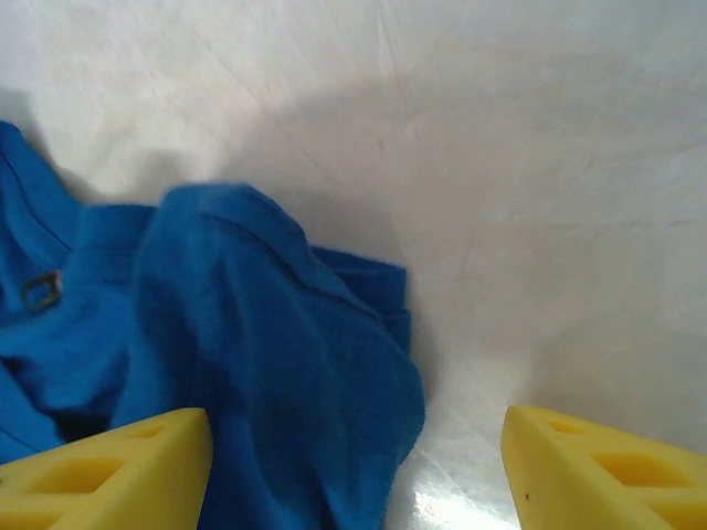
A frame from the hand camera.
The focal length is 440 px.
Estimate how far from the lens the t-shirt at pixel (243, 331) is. Around 0.09 metres
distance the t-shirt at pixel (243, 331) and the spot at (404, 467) Around 0.06 metres
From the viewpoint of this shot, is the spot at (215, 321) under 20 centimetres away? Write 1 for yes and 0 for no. 1
